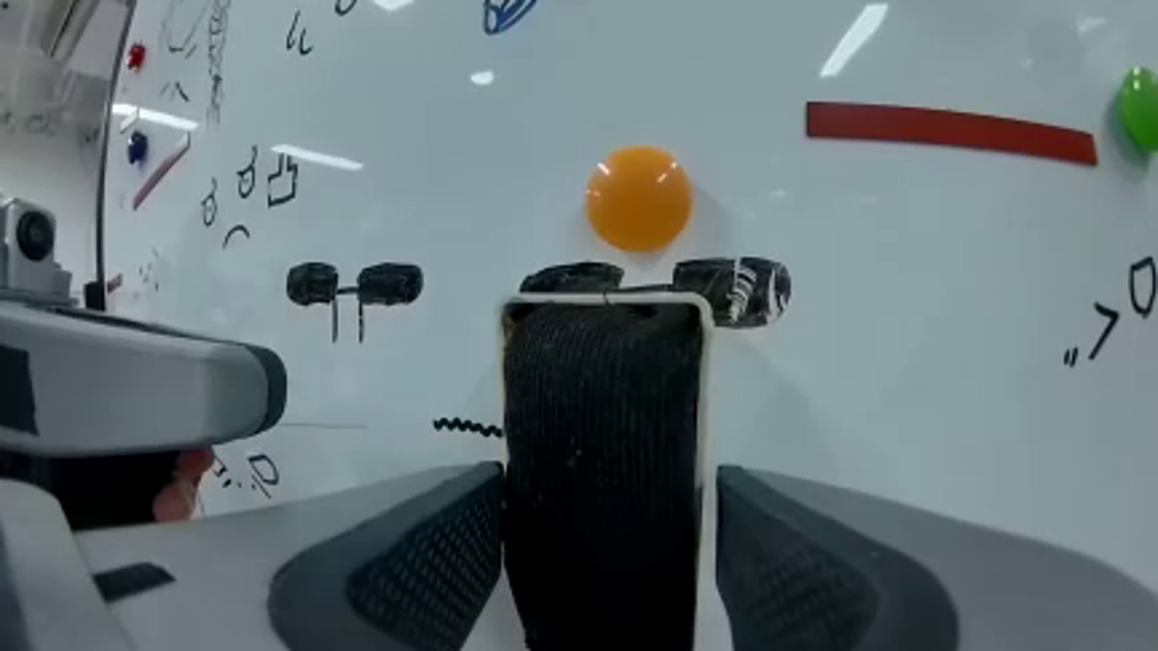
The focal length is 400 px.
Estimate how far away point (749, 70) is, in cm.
10.8
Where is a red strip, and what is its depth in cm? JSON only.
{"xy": [826, 119], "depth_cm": 10.3}
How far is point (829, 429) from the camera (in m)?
0.10
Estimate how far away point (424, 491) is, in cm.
8.5
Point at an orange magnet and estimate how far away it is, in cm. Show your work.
Pixel: (636, 194)
Endpoints: (585, 198), (690, 198)
Size in the image = 690 − 585 = 105 px
True size ≈ 2.9 cm
Distance = focal length × true size ÷ size in the image = 400 × 2.9 ÷ 105 = 11.0 cm
